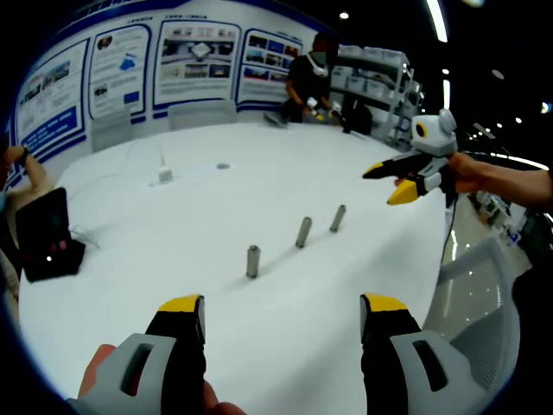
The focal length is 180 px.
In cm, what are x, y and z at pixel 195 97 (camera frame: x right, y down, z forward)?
(-92.8, -126.6, 158.6)

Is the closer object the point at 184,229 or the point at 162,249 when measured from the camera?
the point at 162,249

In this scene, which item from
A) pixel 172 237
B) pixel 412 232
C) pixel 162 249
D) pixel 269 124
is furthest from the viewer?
pixel 269 124

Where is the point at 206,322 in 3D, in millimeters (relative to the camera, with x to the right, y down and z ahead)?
(-85, 130, 174)

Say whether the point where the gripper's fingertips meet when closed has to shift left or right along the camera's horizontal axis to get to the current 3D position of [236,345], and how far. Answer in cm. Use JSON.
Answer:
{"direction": "left", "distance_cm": 5.2}

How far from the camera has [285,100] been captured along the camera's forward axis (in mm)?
2340

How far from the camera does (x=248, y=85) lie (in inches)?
73.55

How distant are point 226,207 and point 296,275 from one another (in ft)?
0.625

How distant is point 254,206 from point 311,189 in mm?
167

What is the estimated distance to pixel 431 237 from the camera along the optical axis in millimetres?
377

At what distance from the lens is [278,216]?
1.160ft

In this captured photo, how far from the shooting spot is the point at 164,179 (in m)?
0.372

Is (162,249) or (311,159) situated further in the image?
(311,159)

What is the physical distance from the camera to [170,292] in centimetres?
19.2

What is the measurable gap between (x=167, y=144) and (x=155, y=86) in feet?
4.623

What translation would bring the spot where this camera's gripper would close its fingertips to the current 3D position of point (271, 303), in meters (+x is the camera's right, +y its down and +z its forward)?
(-0.013, 0.058, 0.096)

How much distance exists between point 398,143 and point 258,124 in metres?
2.916

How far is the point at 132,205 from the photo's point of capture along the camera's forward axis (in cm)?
30.4

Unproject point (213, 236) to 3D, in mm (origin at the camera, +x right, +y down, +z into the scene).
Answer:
(-108, 41, 286)

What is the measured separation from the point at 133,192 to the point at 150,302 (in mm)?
300

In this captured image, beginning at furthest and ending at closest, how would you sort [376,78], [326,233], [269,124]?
[376,78] → [269,124] → [326,233]

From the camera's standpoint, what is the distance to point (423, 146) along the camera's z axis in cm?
21.9

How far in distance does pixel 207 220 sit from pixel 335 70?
2.970 m

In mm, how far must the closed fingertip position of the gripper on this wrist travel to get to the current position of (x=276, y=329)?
105

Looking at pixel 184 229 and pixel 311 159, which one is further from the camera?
pixel 311 159

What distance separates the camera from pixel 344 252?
302 millimetres

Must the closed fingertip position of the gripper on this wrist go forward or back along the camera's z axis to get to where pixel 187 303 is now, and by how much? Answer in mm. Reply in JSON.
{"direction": "back", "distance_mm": 33}
